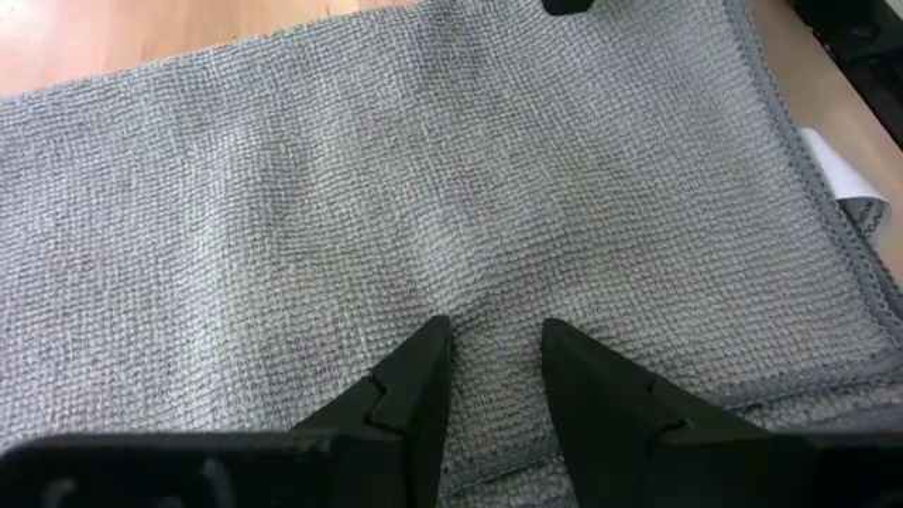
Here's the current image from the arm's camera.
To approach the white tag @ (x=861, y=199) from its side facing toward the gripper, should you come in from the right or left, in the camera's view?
left
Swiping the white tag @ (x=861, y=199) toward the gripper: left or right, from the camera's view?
left
